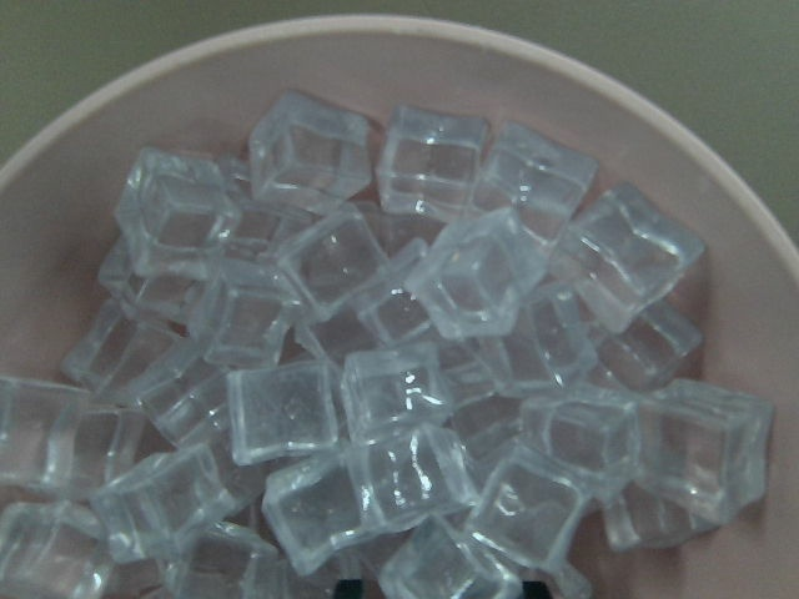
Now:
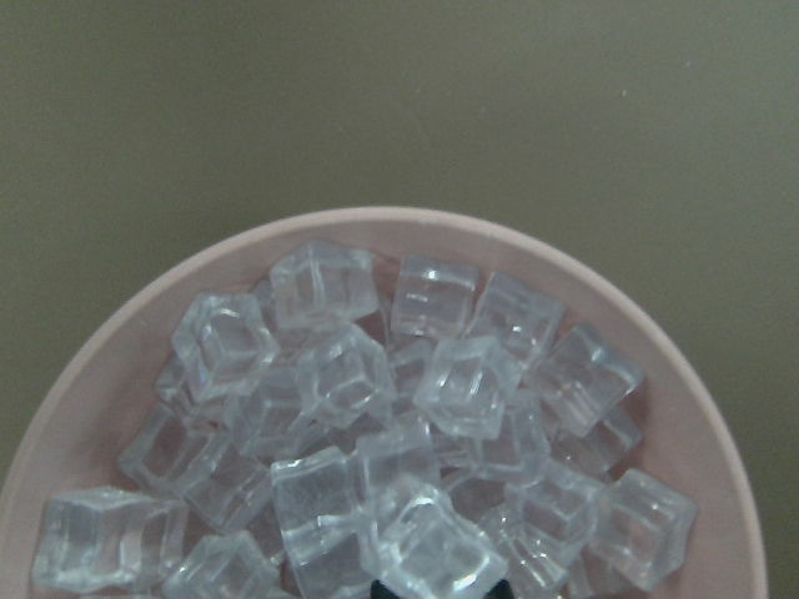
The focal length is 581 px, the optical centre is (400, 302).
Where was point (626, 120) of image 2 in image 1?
out of view
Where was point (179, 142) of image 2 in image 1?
[154, 34]
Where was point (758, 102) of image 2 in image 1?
out of view
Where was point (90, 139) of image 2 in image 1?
[59, 34]
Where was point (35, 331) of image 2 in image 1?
out of view
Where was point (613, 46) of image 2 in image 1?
out of view
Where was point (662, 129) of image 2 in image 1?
out of view
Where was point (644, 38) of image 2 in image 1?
out of view
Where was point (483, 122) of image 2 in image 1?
out of view
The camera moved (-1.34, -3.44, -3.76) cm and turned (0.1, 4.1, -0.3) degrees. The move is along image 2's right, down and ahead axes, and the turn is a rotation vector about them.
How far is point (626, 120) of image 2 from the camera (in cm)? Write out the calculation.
In image 1: out of view, so can't triangulate
Estimated depth ≈ 26.1 cm
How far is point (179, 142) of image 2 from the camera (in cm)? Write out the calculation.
In image 1: (154, 34)
Lens distortion: small
With the camera's turn undone = (154, 34) rotated by (-0.1, -4.1, 0.3) degrees = (105, 25)
Shift in y = 25 − 142 = -117 px
Pixels from centre = 25 − 302 = -277 px
Depth = (focal length × move down − pixels from centre × move ahead) / shift = (581 × (-3.44) − (-277) × (-3.76)) / (-117) = (-1998.64 − 1041.52) / (-117) = -3040.16 / (-117) = 26.0 cm
